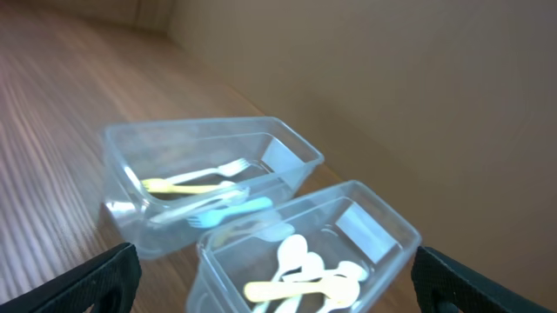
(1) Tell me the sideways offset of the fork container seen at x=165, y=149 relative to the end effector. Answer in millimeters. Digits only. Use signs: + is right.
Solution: -154
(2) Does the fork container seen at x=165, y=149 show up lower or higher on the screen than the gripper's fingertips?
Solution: Higher.
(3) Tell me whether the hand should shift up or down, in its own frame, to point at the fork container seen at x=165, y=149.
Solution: down
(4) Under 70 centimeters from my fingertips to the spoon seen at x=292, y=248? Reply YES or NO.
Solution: YES.
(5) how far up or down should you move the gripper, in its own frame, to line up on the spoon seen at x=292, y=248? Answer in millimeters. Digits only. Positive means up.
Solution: -205
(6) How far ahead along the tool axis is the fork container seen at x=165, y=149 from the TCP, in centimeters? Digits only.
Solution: 28.5
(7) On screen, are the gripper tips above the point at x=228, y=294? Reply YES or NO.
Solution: YES.
